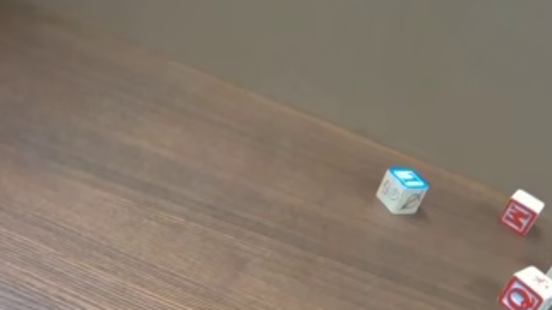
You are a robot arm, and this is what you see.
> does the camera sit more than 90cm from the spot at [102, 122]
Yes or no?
No
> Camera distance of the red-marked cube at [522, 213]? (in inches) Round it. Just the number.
21
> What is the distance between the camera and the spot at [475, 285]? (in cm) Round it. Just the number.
43
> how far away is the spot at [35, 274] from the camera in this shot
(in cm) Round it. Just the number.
32
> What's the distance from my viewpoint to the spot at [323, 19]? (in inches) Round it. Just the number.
23
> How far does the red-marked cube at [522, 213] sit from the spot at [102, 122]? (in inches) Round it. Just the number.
16
